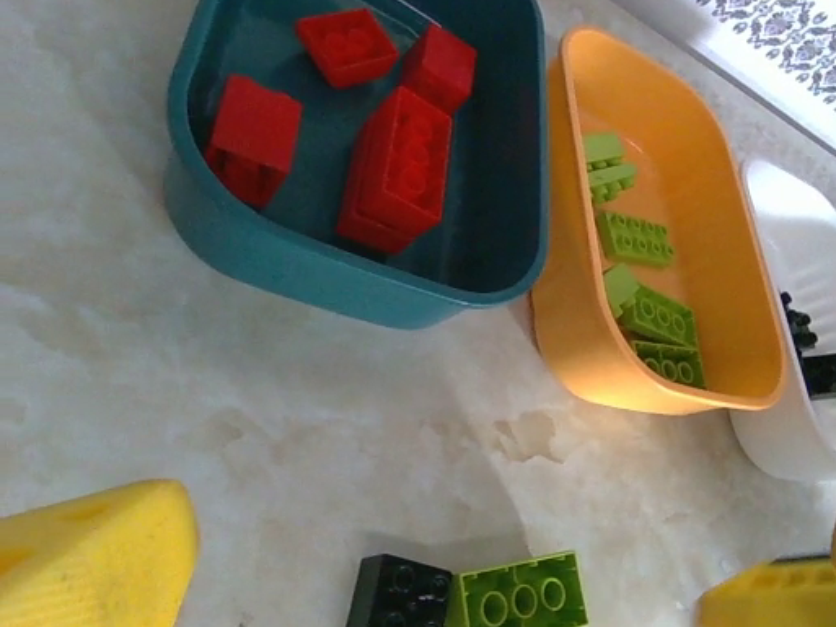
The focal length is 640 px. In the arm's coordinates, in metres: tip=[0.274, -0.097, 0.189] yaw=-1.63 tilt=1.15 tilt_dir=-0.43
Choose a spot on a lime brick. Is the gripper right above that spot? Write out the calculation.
Lime brick: at (520, 598)
Going straight down, the gripper lands at: (182, 606)
Gap right in the image: about 0.130 m
Gap up in the image: about 0.011 m
Image right, in the arm's axes = (cos(yaw), sin(yaw)) = (cos(-1.63), sin(-1.63)) = (-0.059, -0.998)
Image up, in the arm's axes = (-sin(yaw), cos(yaw)) = (0.998, -0.059)
Move = gap right * image right + gap up * image up = 0.130 * (-0.059, -0.998) + 0.011 * (0.998, -0.059) = (0.003, -0.130) m
Goal = tip + move = (0.274, -0.097) + (0.003, -0.130) = (0.277, -0.227) m
Distance to move = sqrt(0.003^2 + (-0.130)^2) = 0.130 m
Lined up (within 0.02 m)? 0.130 >= 0.02, so no
